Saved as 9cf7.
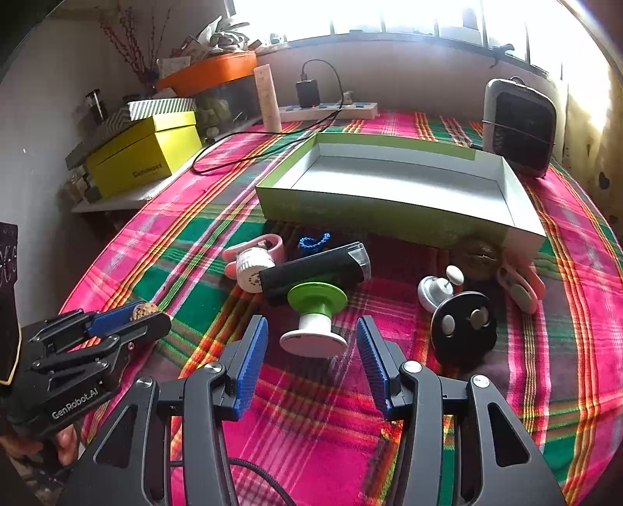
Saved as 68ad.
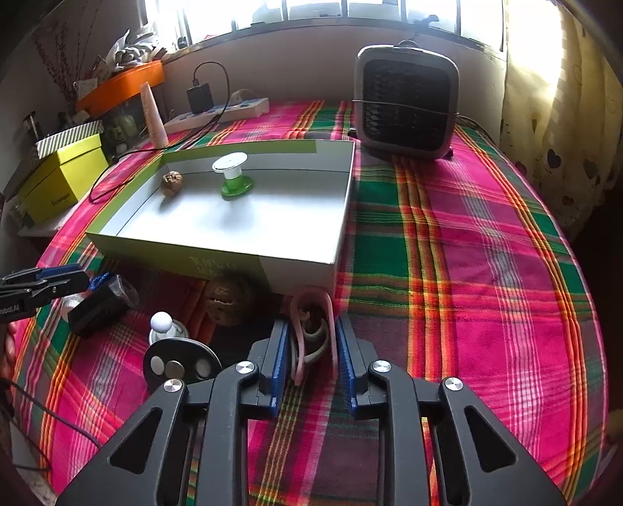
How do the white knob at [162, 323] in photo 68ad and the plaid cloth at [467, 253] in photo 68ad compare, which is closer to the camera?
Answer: white knob
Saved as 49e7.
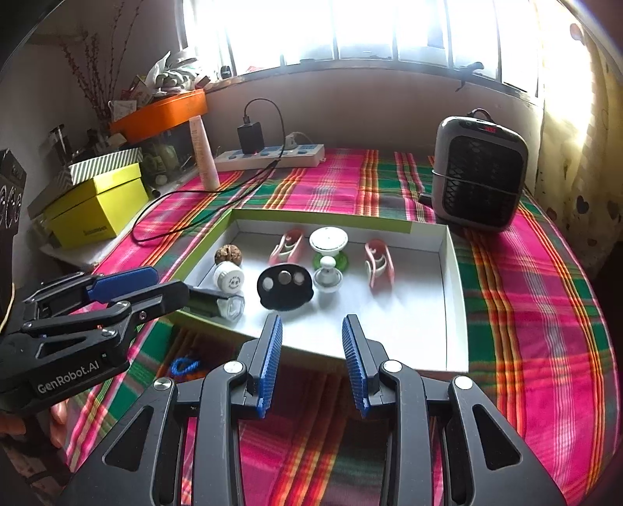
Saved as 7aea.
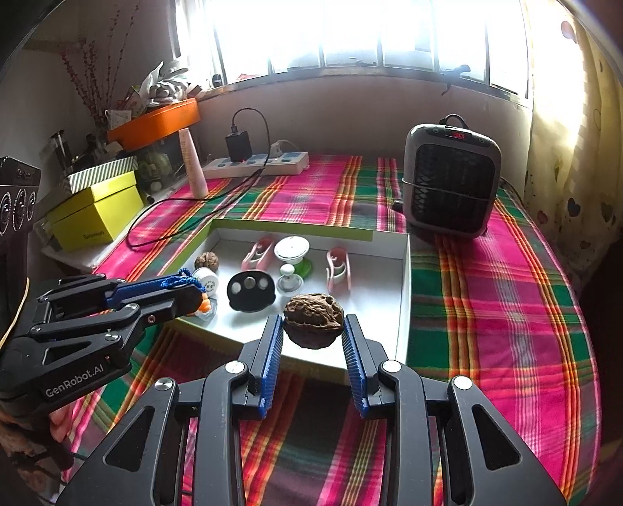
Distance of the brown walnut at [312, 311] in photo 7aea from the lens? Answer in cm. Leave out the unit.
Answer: 10.9
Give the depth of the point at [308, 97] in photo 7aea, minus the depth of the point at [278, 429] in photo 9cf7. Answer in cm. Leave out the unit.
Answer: 38.8
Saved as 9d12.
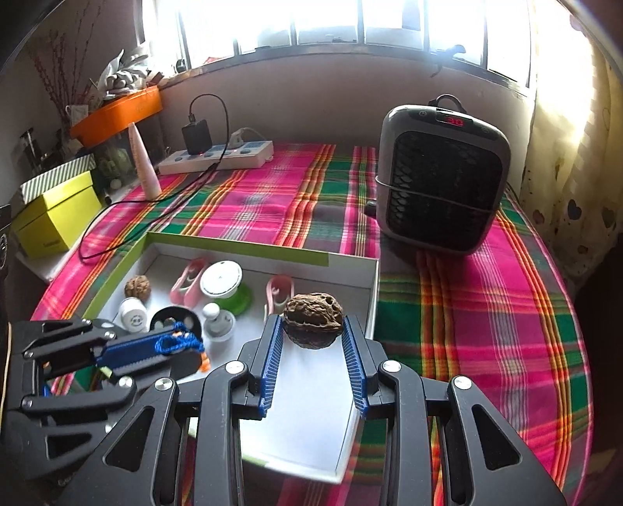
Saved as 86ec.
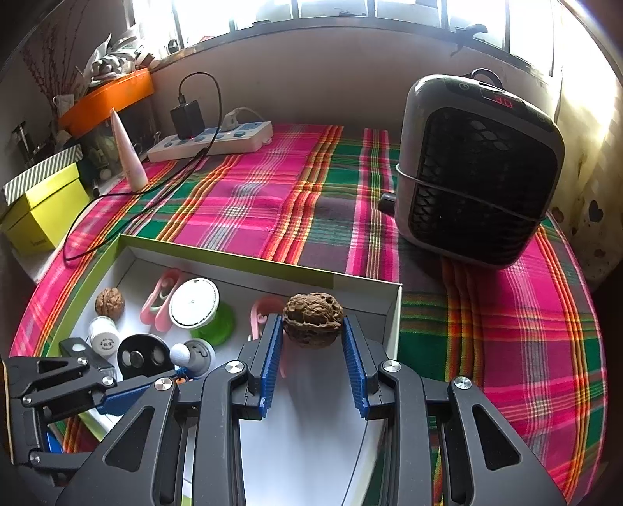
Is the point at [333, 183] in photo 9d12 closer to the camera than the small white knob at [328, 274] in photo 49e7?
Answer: No.
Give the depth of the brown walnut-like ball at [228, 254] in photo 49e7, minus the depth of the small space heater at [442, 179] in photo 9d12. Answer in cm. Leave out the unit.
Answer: 6.5
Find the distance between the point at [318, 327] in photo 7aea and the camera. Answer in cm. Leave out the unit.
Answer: 10.6
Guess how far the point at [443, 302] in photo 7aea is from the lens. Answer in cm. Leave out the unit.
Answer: 20.3
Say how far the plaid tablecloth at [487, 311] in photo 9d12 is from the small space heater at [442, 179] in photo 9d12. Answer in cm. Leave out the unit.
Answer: 12.2
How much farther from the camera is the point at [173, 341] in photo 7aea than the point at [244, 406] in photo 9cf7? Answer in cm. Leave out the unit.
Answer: 13.1
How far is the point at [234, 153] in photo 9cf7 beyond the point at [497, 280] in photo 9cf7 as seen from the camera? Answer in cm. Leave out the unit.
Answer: 24.3
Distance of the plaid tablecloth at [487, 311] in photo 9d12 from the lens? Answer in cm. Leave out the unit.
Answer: 16.7
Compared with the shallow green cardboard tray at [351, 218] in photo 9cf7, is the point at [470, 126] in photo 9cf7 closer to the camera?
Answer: No.
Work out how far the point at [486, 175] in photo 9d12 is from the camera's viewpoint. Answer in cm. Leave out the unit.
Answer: 14.2
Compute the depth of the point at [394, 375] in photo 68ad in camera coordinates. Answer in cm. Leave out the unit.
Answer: 7.1
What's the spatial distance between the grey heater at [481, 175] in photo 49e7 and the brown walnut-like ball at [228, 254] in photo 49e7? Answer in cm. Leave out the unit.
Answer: 28.5
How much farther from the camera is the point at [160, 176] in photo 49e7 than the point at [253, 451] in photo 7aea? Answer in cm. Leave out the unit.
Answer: 38.1
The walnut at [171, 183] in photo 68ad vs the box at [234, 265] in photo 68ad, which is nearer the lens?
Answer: box
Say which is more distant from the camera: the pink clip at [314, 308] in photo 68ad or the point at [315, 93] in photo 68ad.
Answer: point at [315, 93] in photo 68ad
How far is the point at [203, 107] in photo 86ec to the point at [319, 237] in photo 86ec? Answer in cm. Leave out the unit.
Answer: 47.4
